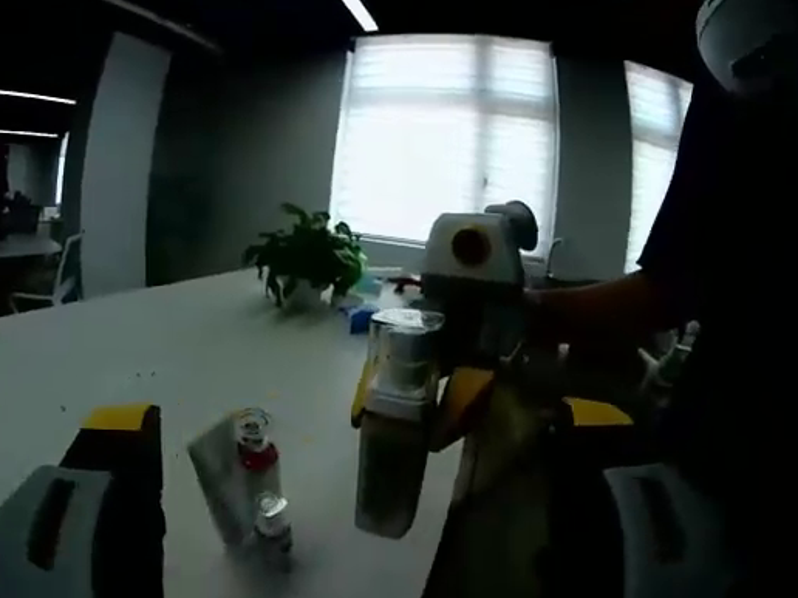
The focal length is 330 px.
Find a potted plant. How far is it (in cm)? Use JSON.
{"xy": [311, 257], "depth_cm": 104.9}
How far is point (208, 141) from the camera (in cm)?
307.7
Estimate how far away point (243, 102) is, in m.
2.909
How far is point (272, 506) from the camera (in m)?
0.206
